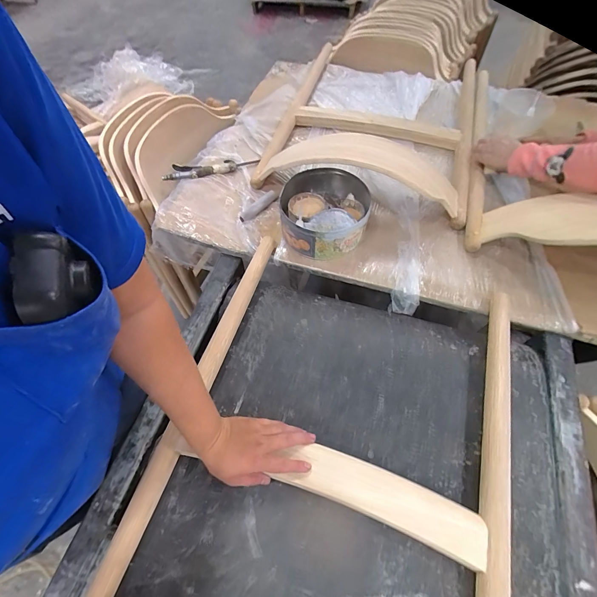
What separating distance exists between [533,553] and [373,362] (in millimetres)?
332

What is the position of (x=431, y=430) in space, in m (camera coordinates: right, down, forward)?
(0.220, 0.218, 0.514)

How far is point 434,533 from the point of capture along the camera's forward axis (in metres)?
0.42

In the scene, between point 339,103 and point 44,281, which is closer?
point 44,281

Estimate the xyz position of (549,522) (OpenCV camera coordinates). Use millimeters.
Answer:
(359, 321, 448)

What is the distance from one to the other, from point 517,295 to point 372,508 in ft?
1.60

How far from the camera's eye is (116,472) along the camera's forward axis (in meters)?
0.50

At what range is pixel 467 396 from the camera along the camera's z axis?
21.24 inches

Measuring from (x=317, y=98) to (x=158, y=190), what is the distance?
0.61 meters

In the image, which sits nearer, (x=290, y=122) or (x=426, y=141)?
(x=426, y=141)

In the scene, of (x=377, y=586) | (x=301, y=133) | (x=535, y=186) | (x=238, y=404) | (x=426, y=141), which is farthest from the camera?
(x=301, y=133)

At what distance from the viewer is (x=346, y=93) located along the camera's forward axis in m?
1.02

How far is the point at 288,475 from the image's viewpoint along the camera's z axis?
45.9 centimetres

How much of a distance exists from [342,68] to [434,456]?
1218mm

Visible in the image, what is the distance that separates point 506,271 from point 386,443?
434 mm

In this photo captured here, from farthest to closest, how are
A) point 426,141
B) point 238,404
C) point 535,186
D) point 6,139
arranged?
point 426,141 → point 535,186 → point 238,404 → point 6,139

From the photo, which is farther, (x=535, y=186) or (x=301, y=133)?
(x=301, y=133)

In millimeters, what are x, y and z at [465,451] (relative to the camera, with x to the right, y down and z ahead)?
(266, 244, 497)

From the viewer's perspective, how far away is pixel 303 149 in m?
0.72

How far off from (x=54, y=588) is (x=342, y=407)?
47.6 centimetres

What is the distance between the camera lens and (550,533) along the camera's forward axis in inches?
17.38

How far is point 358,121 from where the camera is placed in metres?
0.88

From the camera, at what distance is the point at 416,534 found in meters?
0.42
